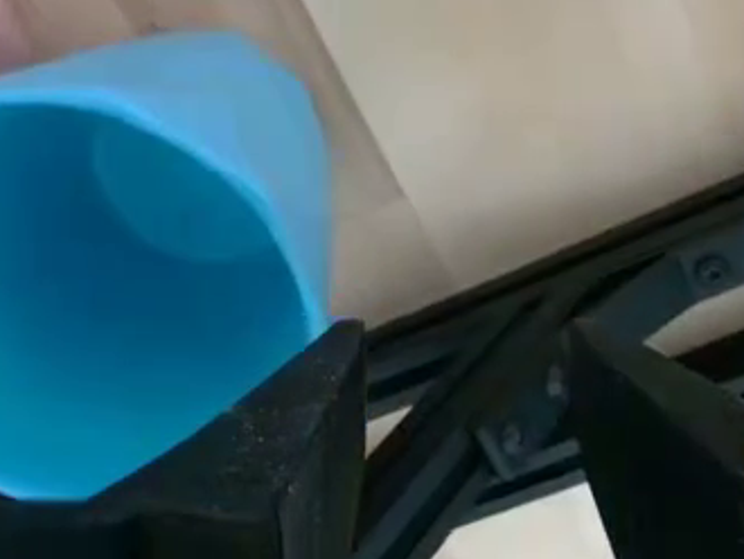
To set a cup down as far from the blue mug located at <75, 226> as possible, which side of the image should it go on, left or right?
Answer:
right
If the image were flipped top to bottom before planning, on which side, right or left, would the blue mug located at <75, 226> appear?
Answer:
left
